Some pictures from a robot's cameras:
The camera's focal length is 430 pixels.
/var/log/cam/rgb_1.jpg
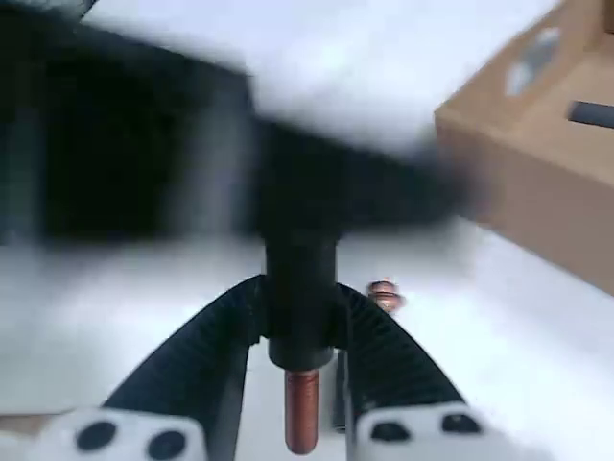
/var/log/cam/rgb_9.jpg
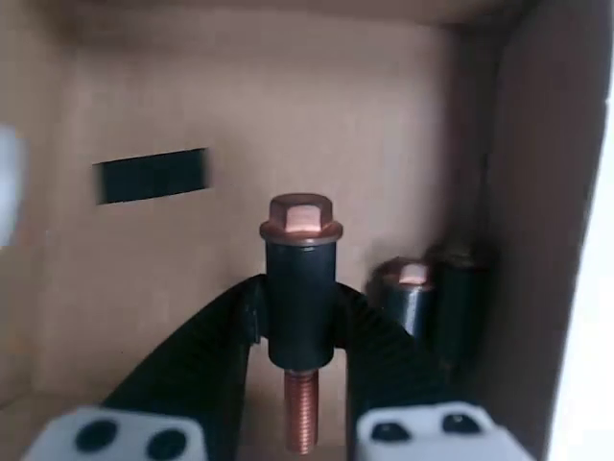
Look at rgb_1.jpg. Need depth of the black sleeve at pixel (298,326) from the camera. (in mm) approx. 128 mm
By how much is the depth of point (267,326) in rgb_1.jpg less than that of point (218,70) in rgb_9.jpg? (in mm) 52 mm
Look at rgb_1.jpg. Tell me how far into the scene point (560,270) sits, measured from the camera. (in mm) approx. 211 mm
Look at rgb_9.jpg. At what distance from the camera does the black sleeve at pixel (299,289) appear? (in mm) approx. 123 mm
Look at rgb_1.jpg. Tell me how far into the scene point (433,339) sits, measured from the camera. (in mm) approx. 206 mm
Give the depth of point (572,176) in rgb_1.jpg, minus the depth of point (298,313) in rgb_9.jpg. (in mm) 44 mm
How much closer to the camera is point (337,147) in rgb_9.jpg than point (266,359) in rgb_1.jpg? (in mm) 42 mm
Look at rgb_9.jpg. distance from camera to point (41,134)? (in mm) approx. 187 mm
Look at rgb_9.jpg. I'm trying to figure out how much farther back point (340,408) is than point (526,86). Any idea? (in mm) approx. 35 mm
